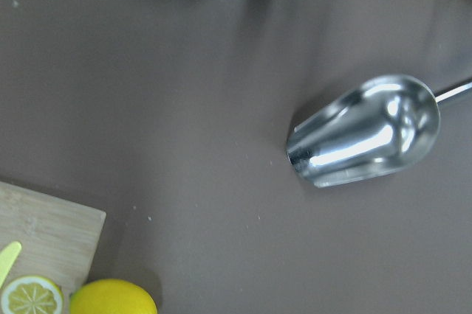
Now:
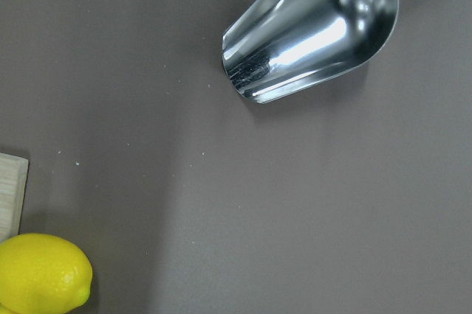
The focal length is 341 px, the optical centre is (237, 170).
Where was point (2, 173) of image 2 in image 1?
[85, 225]
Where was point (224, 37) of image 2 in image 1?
[293, 129]
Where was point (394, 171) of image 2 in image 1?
[408, 243]
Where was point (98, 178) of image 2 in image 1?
[166, 231]
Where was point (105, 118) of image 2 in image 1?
[179, 182]
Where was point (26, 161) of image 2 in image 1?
[104, 213]
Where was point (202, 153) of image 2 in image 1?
[258, 218]
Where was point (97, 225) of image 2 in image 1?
[161, 271]
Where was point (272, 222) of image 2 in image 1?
[307, 277]
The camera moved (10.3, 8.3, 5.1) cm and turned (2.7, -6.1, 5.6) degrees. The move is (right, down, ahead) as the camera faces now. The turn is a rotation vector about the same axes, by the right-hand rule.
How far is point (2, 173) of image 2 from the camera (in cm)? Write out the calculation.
In image 1: (85, 225)
Lens distortion: small
With the camera's turn undone = (85, 225) rotated by (-2.7, 6.1, -5.6) degrees = (132, 252)
Parallax in x = 132 − 2 = 130 px
Pixels from centre = 132 − 237 = -105 px
Depth = (focal length × move right − pixels from centre × move ahead) ÷ parallax = (341 × 10.3 − (-105) × 5.1) ÷ 130 = (3512.3 − (-535.5)) ÷ 130 = 4047.8 ÷ 130 = 31.1 cm
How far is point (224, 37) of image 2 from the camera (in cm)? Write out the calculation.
In image 1: (293, 129)
Lens distortion: small
With the camera's turn undone = (293, 129) rotated by (-2.7, 6.1, -5.6) degrees = (327, 137)
Parallax in x = 327 − 224 = 103 px
Pixels from centre = 327 − 237 = 90 px
Depth = (focal length × move right − pixels from centre × move ahead) ÷ parallax = (341 × 10.3 − 90 × 5.1) ÷ 103 = (3512.3 − 459) ÷ 103 = 3053.3 ÷ 103 = 29.6 cm
